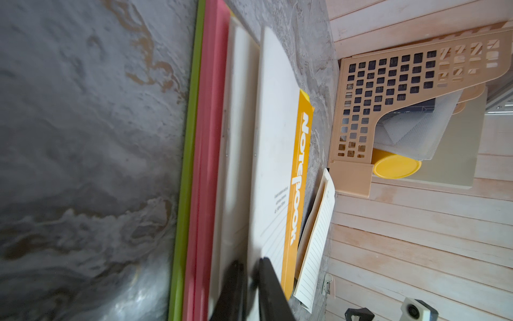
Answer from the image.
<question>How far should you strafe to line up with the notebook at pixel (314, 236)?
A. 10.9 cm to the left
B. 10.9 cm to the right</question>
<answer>B</answer>
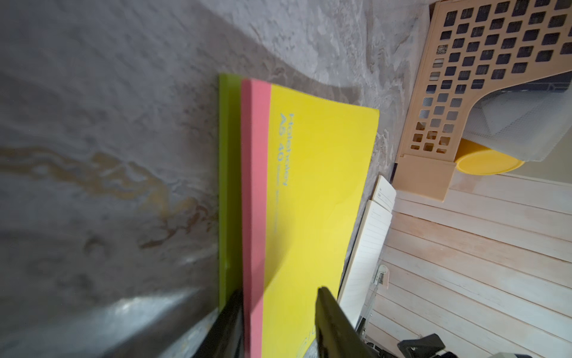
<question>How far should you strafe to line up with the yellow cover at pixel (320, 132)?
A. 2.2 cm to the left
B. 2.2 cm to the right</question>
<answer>B</answer>
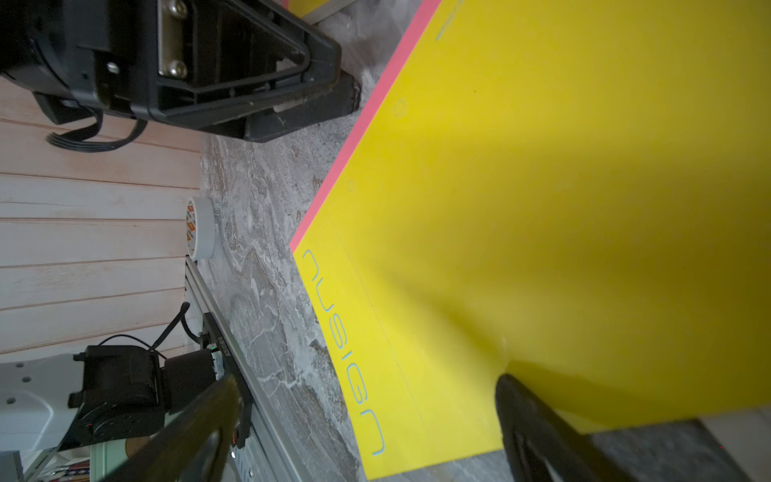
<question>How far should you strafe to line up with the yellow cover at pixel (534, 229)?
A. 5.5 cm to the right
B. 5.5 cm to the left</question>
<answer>A</answer>
